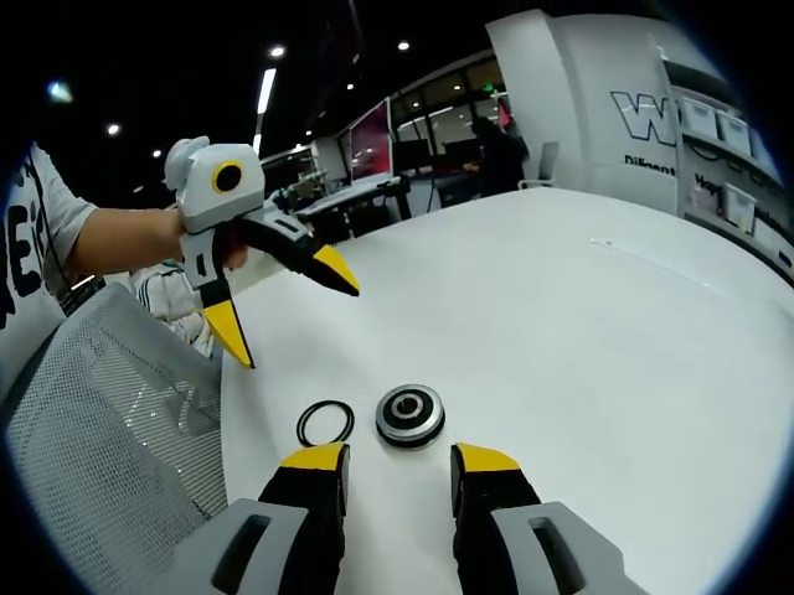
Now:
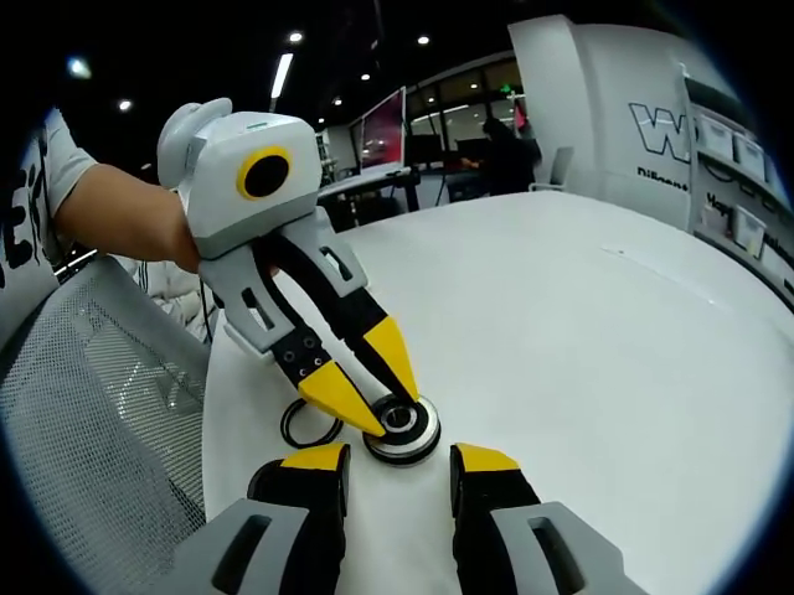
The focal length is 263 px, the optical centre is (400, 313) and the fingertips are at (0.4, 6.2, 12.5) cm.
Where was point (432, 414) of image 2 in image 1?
[436, 402]
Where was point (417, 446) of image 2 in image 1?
[423, 430]
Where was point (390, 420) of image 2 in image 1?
[399, 408]
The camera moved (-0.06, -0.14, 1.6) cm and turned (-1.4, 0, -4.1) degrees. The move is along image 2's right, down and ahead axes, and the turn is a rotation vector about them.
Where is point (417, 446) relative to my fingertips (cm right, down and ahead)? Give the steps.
Match in image 1: (423, 430)
Lens distortion: too large to triangulate
Estimated depth ≈ 12.1 cm
Right of the camera ≈ 0.9 cm
Down from the camera ≈ 6.7 cm
From the fingertips = (right, down, depth) - fingertips = (0.9, 6.7, 12.1) - (0.4, 6.2, 12.5) = (0.5, 0.5, -0.4) cm
Between the fingers? yes
